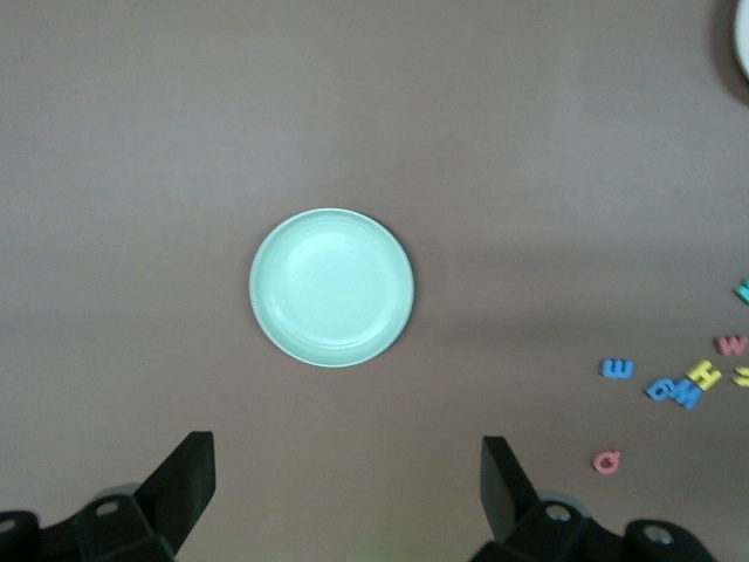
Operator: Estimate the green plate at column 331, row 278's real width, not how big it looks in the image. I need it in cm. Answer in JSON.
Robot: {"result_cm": 20.3}
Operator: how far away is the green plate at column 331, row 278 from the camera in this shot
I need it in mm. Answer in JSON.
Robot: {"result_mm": 579}
